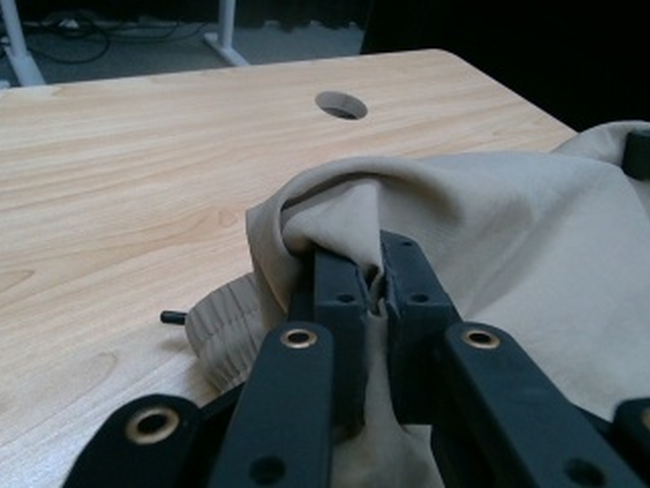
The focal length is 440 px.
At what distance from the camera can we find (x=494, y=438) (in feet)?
0.178

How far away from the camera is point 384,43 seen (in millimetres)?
1315

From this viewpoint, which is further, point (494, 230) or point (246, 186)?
point (246, 186)

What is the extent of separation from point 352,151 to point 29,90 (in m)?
0.245

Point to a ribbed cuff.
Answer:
(228,316)

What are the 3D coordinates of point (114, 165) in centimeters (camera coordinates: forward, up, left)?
(28.3, 5.1, 13.6)

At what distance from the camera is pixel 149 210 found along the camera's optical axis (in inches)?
10.34

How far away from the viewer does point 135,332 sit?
206mm

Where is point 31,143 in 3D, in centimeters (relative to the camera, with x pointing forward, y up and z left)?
(27.9, 6.5, 18.8)

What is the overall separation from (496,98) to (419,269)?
0.484 m

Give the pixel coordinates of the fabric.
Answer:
(539, 234)

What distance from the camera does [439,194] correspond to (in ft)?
0.398

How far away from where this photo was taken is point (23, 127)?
0.944 ft

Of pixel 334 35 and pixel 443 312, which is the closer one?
pixel 443 312

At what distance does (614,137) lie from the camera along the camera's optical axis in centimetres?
23.0

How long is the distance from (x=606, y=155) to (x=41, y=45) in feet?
6.352

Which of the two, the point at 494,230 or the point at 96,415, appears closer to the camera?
the point at 494,230

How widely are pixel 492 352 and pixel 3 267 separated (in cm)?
23.5

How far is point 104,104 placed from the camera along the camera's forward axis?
326mm
